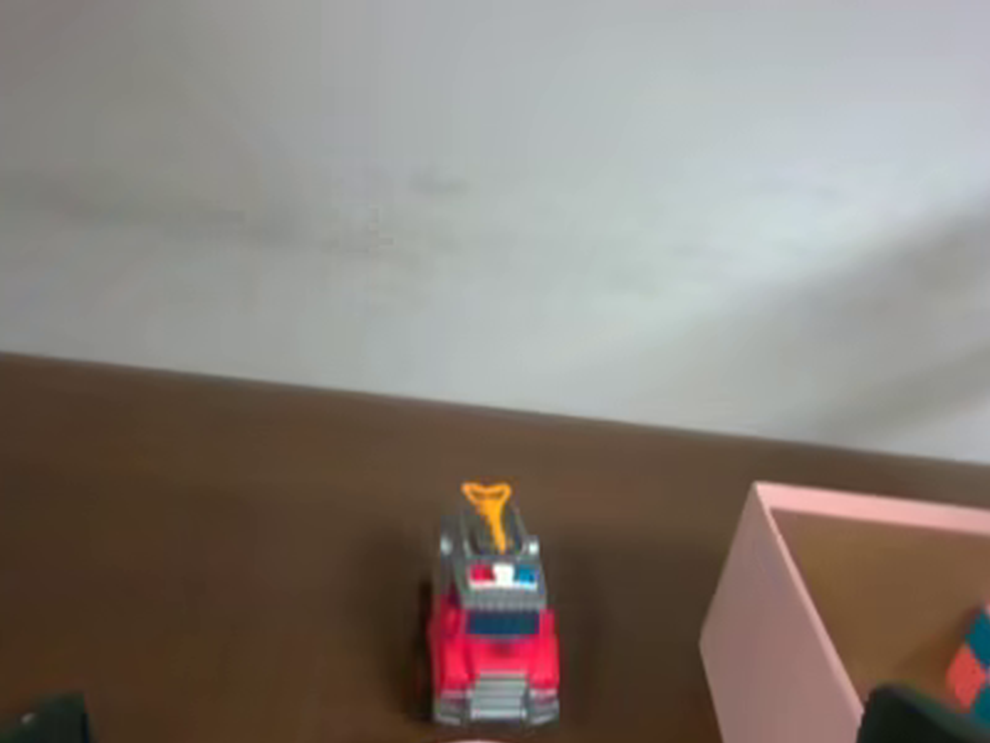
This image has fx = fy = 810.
Next: overall length of the toy truck.
It comes to about 10.9 centimeters.

